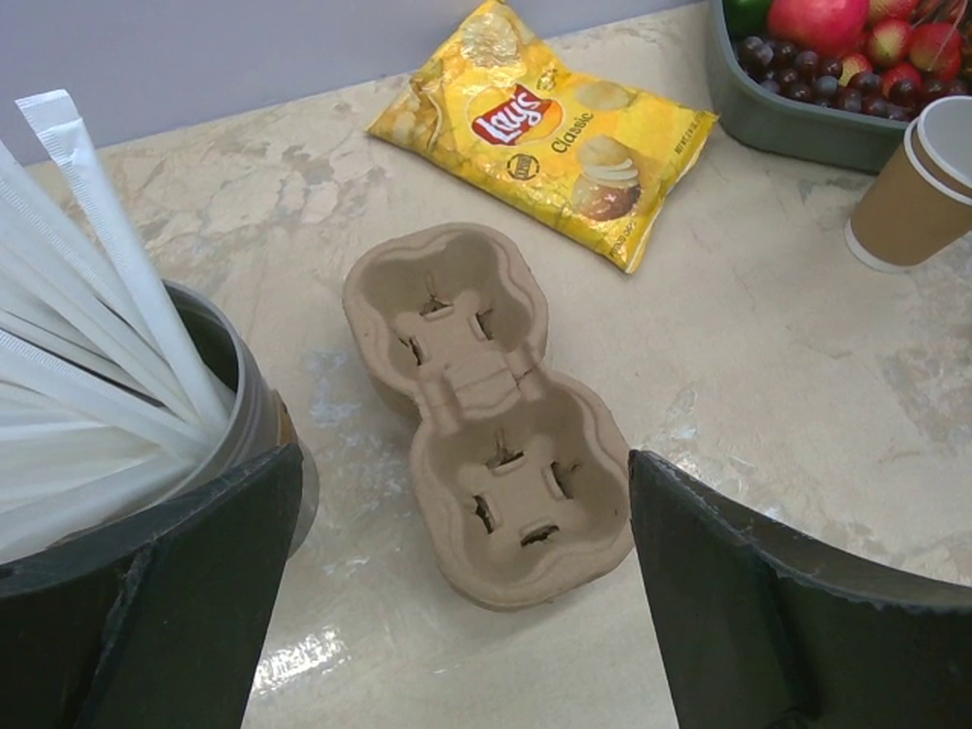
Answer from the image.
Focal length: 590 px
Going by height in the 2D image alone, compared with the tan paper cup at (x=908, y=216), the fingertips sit lower.
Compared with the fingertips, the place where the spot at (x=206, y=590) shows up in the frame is lower.
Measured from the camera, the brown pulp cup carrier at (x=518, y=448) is 329 millimeters away.
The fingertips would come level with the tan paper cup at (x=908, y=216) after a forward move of 275 millimeters.
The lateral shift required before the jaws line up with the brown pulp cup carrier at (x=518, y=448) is 22 millimeters right.
